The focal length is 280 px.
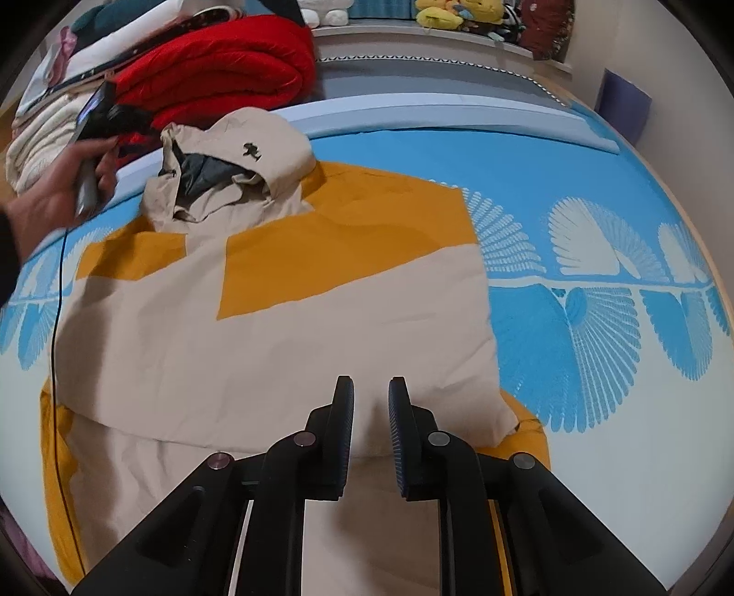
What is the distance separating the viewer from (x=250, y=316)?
231mm

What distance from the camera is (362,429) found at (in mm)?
195

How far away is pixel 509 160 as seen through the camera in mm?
369

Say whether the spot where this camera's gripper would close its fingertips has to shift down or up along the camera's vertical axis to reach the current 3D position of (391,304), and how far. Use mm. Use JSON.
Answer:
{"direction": "up", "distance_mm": 42}

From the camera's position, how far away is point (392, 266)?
233 millimetres

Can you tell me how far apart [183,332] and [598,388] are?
41.1cm

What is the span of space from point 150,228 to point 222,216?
12.5 cm

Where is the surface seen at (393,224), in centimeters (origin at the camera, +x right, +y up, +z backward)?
(2.3, 8.0, -25.5)

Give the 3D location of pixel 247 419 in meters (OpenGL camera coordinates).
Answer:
(-0.096, -0.086, -0.201)

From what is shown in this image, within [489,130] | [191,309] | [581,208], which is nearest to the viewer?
[191,309]

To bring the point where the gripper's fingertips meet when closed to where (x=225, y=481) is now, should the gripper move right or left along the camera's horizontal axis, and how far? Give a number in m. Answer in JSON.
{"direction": "left", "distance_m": 0.039}

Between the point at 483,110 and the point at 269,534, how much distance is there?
0.66 meters

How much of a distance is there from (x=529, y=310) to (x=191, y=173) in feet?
1.47

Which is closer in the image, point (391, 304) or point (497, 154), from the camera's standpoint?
point (391, 304)

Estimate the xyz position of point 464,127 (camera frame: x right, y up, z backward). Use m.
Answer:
(0.175, 0.332, -0.413)

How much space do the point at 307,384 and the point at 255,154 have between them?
26.7cm

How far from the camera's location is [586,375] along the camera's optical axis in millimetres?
210

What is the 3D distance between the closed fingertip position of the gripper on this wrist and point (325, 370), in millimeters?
97

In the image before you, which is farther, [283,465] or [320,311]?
[320,311]

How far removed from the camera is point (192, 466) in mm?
177

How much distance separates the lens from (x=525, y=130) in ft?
1.38

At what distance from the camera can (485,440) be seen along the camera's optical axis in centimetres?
17.3

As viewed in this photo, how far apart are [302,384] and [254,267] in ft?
0.38

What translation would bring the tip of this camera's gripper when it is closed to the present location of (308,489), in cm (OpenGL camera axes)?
(-1.8, -1.4, 6.2)

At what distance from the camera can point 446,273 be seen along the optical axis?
8.83 inches

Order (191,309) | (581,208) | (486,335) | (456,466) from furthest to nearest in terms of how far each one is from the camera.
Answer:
(581,208) > (191,309) > (486,335) > (456,466)

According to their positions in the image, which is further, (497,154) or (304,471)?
(497,154)
